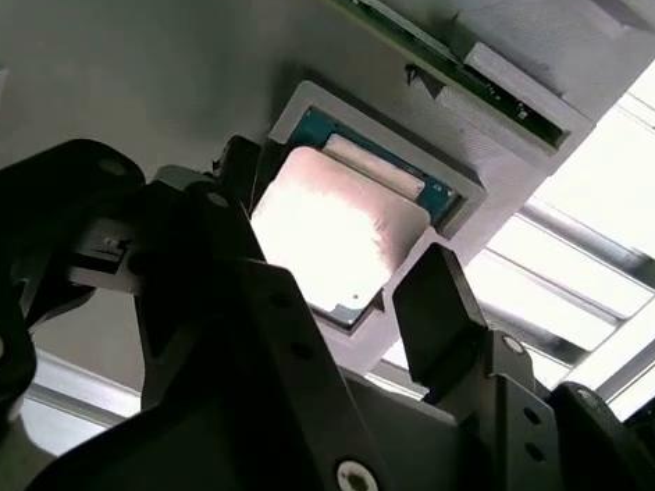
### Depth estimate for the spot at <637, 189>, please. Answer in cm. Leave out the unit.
17.0

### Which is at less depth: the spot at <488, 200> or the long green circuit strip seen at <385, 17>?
long green circuit strip seen at <385, 17>

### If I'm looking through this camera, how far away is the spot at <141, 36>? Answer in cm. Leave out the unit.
13.8

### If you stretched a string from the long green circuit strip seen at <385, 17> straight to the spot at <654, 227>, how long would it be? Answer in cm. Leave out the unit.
11.4

